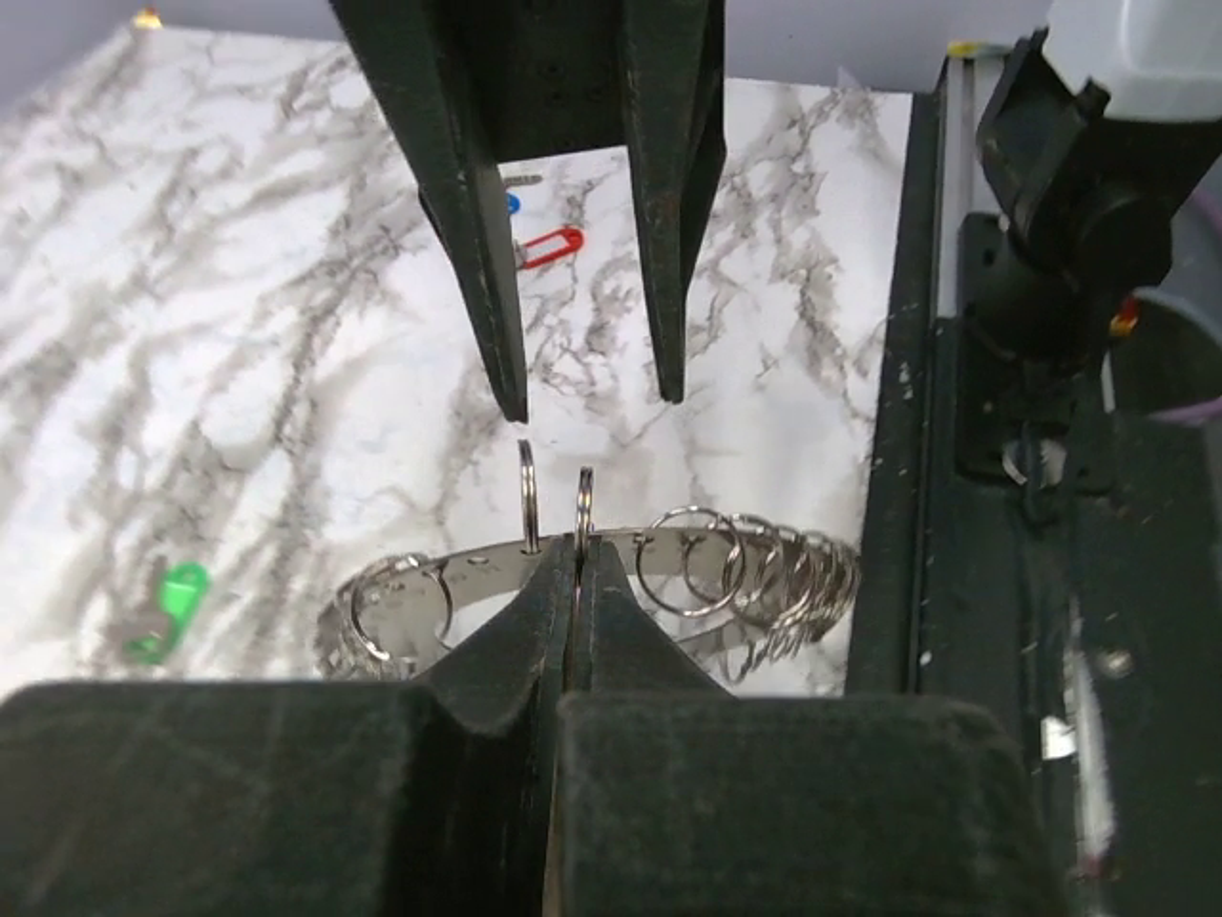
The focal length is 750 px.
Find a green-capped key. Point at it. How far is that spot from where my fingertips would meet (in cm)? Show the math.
Where the fingertips would meet: at (584, 562), depth ≈ 14.9 cm
Green-capped key: at (184, 583), depth ≈ 34.9 cm
Ahead = object depth - fingertip depth = 34.9 - 14.9 = 20.0 cm
Right of the fingertips ≈ -19.7 cm
Down from the fingertips ≈ 3.6 cm
Straight-line distance = sqrt(ahead^2 + right^2 + down^2) = sqrt(20.0^2 + (-19.7)^2 + 3.6^2) = 28.3 cm
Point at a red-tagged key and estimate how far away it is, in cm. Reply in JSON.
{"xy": [566, 239], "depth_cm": 47.5}
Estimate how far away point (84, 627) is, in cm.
34.0
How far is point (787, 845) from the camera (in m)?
0.030
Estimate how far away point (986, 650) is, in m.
0.313
